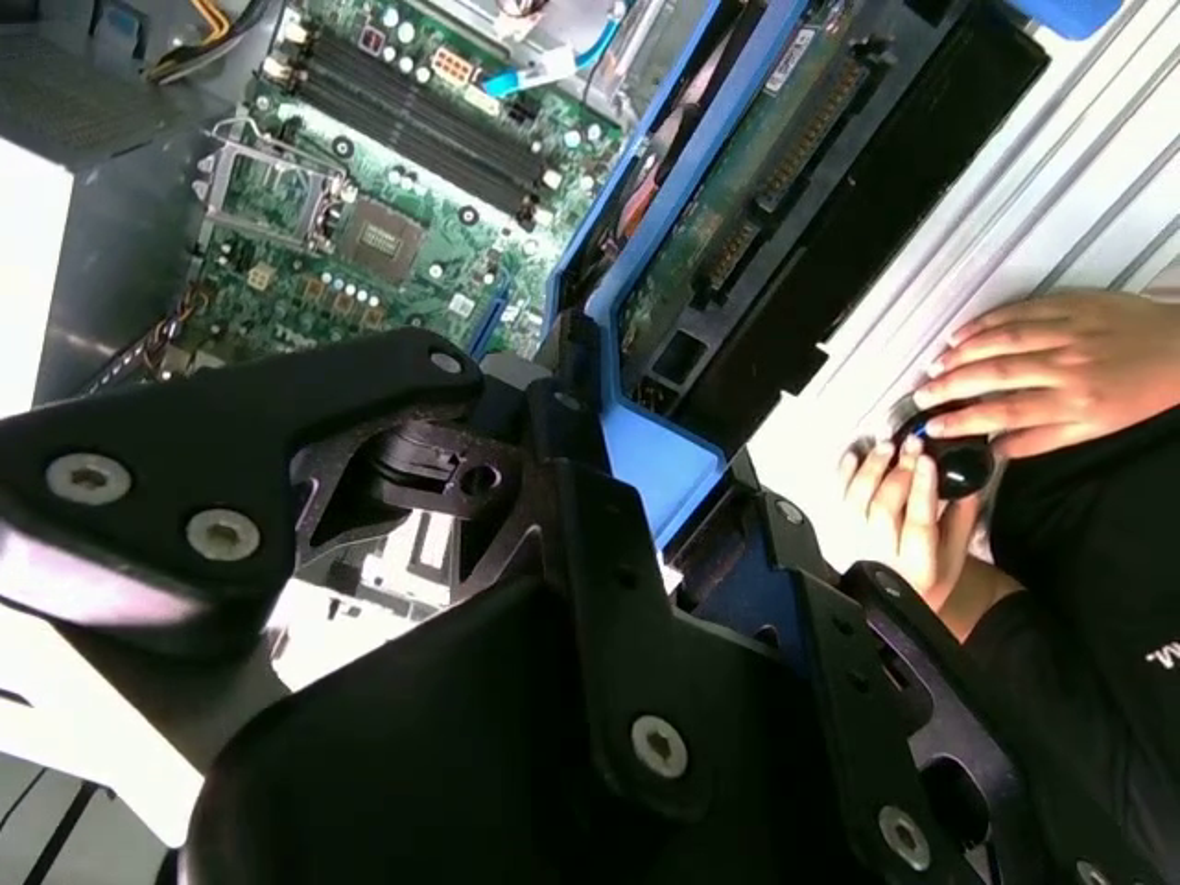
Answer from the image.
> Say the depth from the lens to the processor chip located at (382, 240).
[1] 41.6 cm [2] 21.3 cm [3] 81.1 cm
1
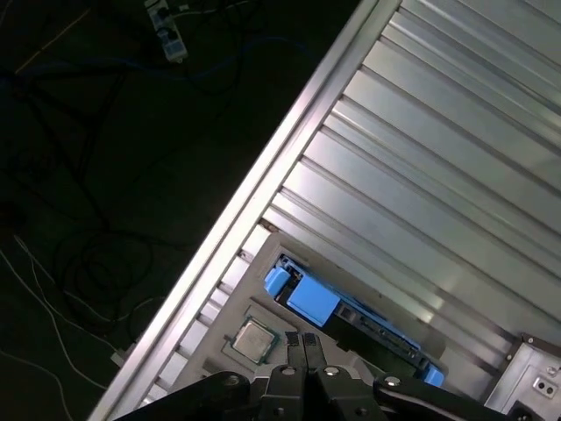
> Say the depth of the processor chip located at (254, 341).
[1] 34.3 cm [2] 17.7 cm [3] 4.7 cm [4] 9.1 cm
1
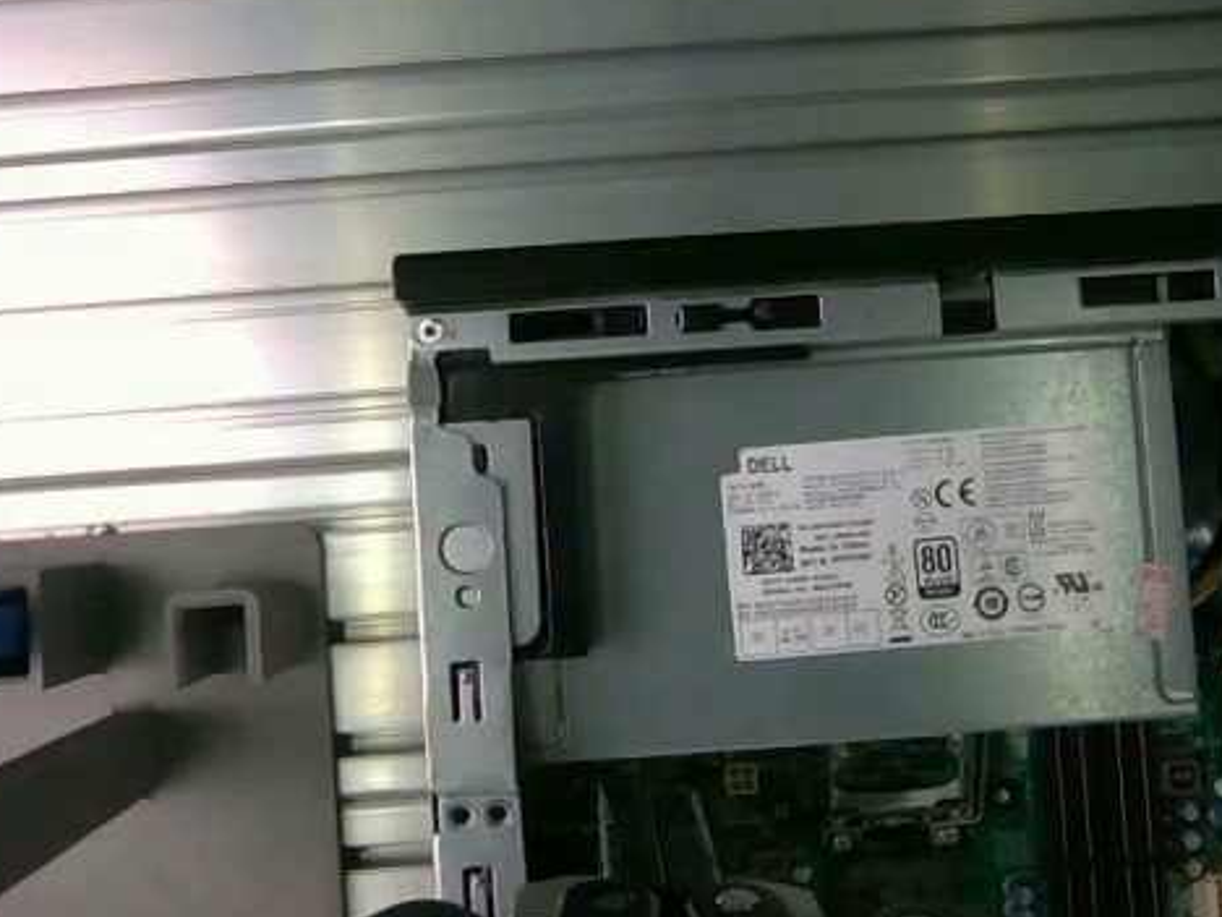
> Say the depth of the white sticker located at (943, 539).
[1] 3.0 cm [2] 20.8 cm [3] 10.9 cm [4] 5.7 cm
2
